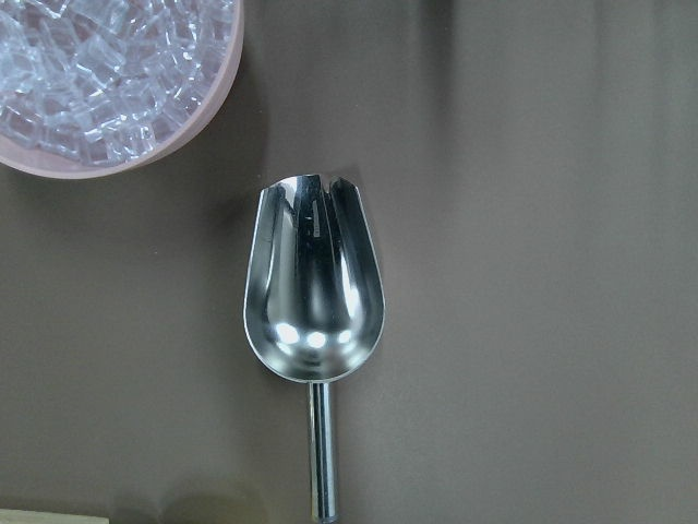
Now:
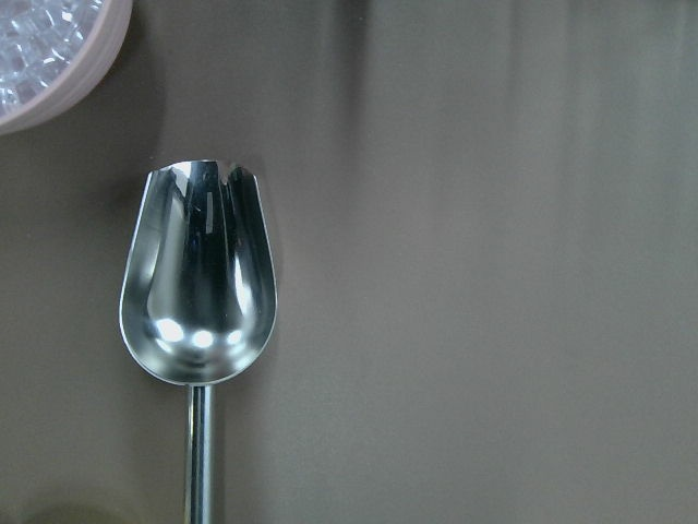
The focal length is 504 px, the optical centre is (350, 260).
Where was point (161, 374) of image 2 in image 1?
[285, 373]
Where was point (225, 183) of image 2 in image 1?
[328, 194]
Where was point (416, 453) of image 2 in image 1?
[520, 444]
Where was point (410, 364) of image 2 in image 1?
[511, 357]
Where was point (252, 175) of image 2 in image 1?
[352, 184]
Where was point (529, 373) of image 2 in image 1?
[632, 363]
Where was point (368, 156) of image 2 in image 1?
[459, 159]
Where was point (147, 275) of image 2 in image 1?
[265, 283]
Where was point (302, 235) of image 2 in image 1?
[400, 238]
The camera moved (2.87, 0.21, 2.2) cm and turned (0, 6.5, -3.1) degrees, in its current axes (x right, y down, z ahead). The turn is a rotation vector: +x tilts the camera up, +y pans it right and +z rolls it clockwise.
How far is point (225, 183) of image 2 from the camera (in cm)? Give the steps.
Match in image 1: (328, 194)
Lens distortion: small
Corrected for the turn = (328, 194) rotated by (0, -6.5, 3.1) degrees = (274, 191)
Disparity in x = 274 - 225 = 49 px
Pixels from centre = 274 - 350 = -76 px
Depth = (focal length · move right - pixels from centre · move ahead) / disparity = (504 · 2.87 - (-76) · 2.2) / 49 = (1446.48 - (-167.2)) / 49 = 1613.68 / 49 = 32.9 cm
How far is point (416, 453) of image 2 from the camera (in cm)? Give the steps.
Match in image 1: (520, 444)
Lens distortion: small
Corrected for the turn = (520, 444) rotated by (0, -6.5, 3.1) degrees = (449, 446)
Disparity in x = 449 - 416 = 33 px
Pixels from centre = 449 - 350 = 99 px
Depth = (focal length · move right - pixels from centre · move ahead) / disparity = (504 · 2.87 - 99 · 2.2) / 33 = (1446.48 - 217.8) / 33 = 1228.68 / 33 = 37.2 cm
